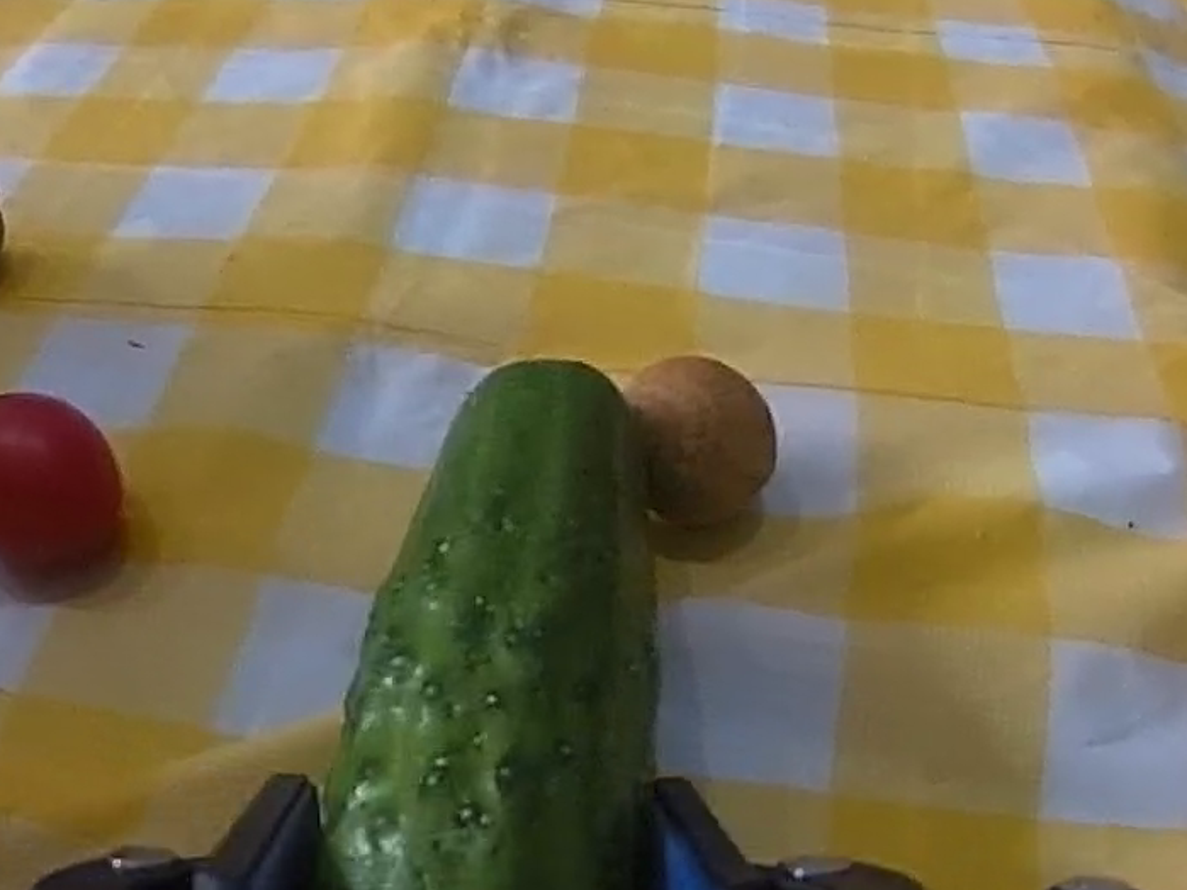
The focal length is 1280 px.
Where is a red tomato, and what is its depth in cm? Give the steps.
Location: (34, 490)
Edge pixels: (2, 395), (60, 569)
Size in pixels = sqrt((60 - 2)**2 + (569 - 395)**2) = 183 px
Physical size ~ 3.0 cm
Depth = focal length * physical size / size in pixels = 1280 * 3.0 / 183 = 21.0 cm
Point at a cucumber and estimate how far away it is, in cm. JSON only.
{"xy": [478, 889], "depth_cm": 11.5}
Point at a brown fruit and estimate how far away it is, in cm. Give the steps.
Location: (703, 422)
Edge pixels: (688, 356), (726, 520)
Size in pixels = sqrt((726 - 688)**2 + (520 - 356)**2) = 168 px
Physical size ~ 2.7 cm
Depth = focal length * physical size / size in pixels = 1280 * 2.7 / 168 = 20.6 cm
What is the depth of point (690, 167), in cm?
28.1
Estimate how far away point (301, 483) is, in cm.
21.6
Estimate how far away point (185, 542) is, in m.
0.208
